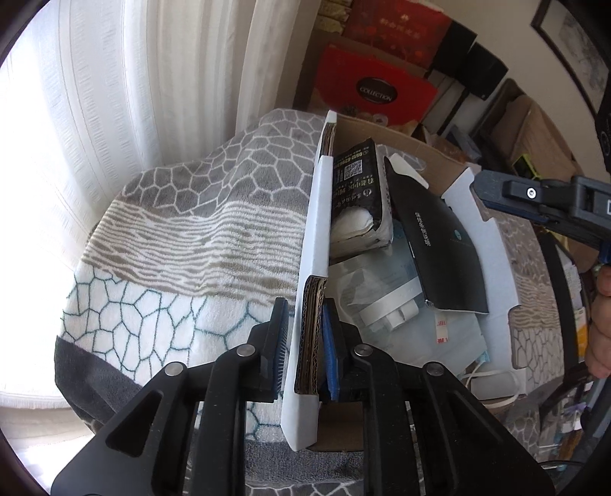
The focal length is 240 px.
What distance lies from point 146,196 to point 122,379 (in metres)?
0.209

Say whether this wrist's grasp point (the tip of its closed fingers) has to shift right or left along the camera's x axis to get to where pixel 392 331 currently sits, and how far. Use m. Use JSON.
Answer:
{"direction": "right", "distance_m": 0.061}

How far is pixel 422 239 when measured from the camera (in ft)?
0.537

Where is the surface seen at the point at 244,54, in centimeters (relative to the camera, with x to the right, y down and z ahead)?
(-7.8, -25.1, 22.5)

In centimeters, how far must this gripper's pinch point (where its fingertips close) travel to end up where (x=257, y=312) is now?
4.2

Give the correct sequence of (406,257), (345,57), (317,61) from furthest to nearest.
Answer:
(317,61) → (345,57) → (406,257)

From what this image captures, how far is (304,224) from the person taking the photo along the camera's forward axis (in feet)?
0.661

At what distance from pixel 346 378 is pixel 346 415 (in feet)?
0.306

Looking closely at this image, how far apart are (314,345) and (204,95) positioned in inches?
12.94

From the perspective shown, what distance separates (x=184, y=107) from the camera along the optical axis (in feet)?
0.831

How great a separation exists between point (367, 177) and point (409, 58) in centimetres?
62.6

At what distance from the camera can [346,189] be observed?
0.175 metres

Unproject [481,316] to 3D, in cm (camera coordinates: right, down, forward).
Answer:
(16.1, 6.4, 16.2)

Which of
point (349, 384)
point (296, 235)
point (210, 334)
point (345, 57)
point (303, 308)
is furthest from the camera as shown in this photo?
point (345, 57)

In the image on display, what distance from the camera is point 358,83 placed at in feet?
1.610

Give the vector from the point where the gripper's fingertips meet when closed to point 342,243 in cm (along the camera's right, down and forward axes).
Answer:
(2.7, -3.7, 3.0)

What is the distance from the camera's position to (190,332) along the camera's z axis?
15.1 centimetres

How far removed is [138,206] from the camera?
0.754 ft

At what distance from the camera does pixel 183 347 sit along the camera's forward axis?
14.5 centimetres

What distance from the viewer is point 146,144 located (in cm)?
26.3

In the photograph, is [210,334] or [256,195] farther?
[256,195]

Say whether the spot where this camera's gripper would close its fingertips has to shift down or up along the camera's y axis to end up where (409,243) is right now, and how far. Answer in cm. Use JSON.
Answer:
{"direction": "up", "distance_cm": 3.6}

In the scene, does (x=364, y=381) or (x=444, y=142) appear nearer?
(x=364, y=381)

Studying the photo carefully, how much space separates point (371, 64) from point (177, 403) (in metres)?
0.659

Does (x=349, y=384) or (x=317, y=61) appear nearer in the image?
(x=349, y=384)

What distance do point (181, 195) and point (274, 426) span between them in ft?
0.844

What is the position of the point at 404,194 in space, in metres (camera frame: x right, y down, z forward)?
(0.086, -0.044, 0.187)
